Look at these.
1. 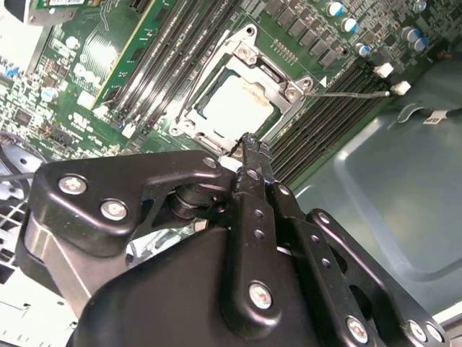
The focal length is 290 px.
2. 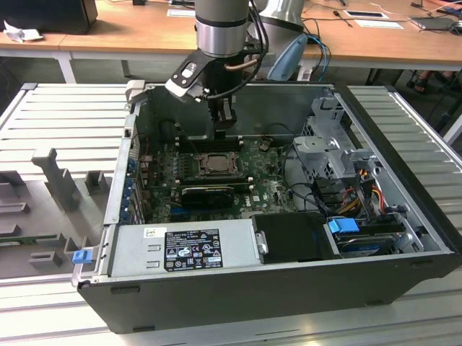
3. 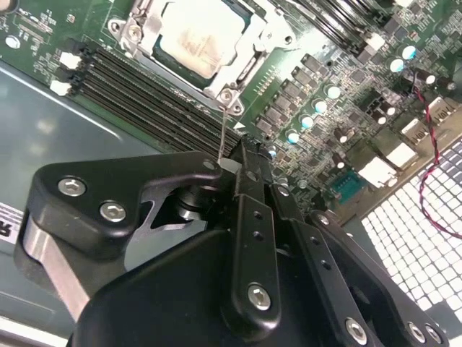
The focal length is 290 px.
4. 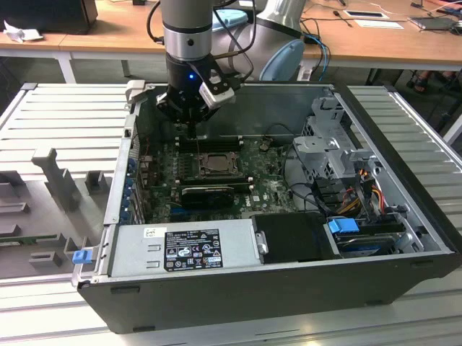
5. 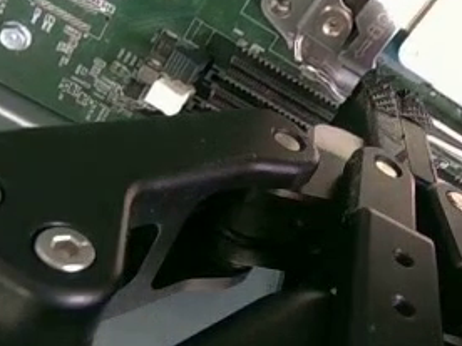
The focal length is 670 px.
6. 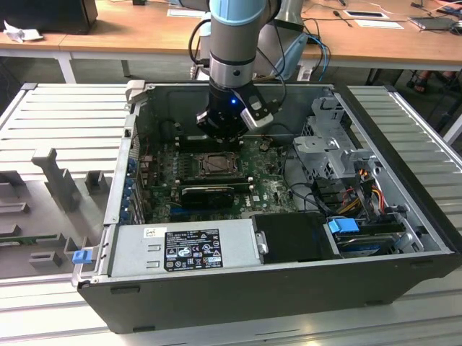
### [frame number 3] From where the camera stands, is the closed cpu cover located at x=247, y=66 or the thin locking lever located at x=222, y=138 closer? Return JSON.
{"value": "closed cpu cover"}

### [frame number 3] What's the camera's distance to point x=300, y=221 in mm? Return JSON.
{"value_mm": 107}

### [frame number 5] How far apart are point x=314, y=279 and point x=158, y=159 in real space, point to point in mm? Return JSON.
{"value_mm": 30}

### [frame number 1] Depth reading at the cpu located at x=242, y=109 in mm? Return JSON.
{"value_mm": 216}

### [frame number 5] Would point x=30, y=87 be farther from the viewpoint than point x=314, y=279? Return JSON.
{"value": true}

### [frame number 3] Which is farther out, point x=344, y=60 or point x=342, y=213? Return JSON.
{"value": "point x=342, y=213"}

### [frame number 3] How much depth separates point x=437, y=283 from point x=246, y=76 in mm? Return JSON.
{"value_mm": 42}

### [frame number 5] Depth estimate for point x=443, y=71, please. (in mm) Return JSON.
{"value_mm": 154}

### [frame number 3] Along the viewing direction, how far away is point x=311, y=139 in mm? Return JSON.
{"value_mm": 217}

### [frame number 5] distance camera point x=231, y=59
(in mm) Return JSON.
{"value_mm": 166}

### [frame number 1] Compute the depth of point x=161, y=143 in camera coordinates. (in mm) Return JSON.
{"value_mm": 239}

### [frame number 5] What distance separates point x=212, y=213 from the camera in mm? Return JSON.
{"value_mm": 108}

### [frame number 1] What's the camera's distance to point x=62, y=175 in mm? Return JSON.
{"value_mm": 70}

